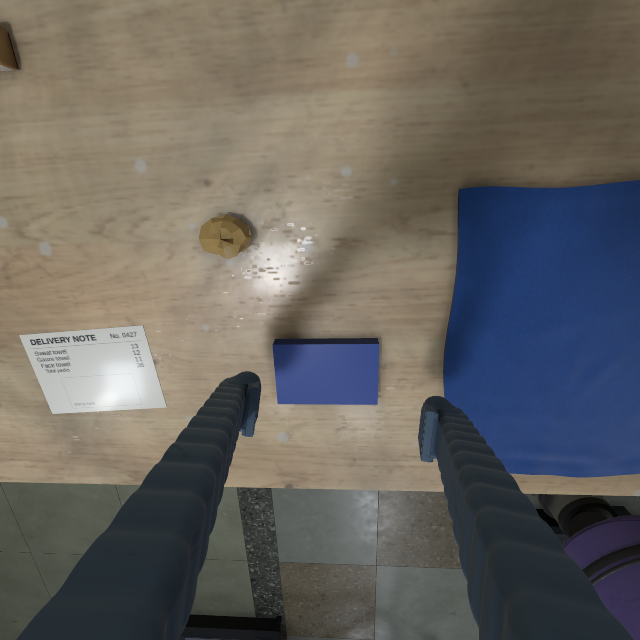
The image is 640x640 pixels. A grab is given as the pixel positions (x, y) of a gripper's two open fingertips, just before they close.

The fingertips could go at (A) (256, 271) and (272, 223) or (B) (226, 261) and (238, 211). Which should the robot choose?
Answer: B

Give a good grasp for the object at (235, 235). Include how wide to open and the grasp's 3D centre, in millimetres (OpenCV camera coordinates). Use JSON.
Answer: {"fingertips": [[222, 265], [233, 204]], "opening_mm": 59, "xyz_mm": [-89, -81, 331]}

